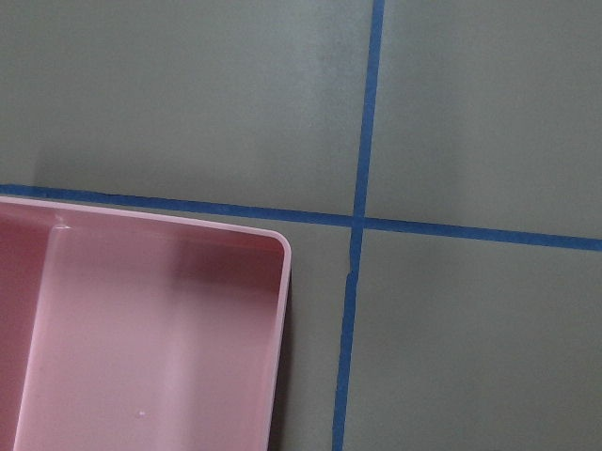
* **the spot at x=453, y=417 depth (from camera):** 36.4 cm.
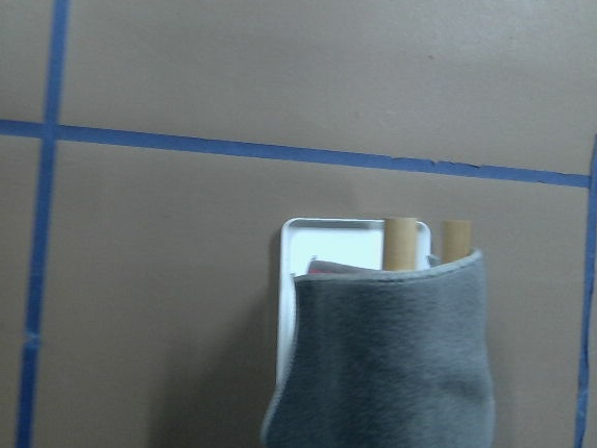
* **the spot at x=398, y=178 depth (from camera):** 35.5 cm.
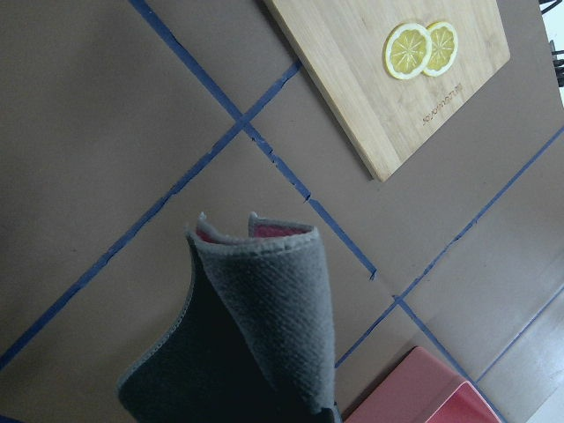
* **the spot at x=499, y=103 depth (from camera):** 57.2 cm.
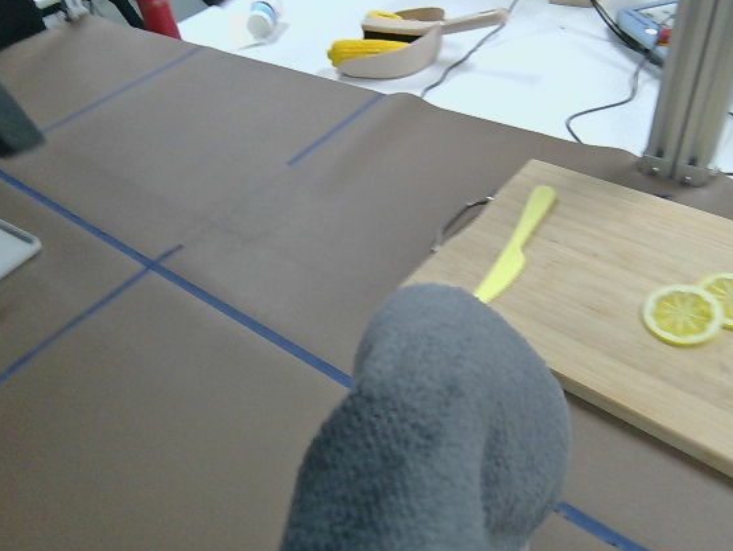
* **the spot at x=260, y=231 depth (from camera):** 66.1 cm.
